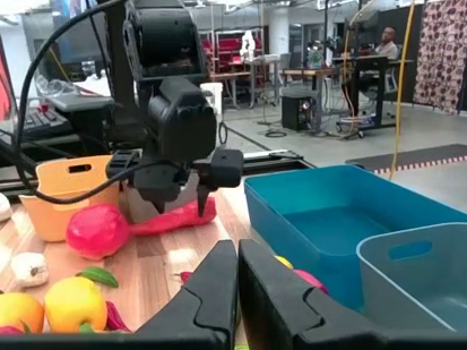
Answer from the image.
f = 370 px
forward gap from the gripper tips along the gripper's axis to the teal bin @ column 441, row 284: 0.210 m
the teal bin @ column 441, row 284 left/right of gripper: Right
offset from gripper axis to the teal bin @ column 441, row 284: 0.223 m to the right and 0.153 m down
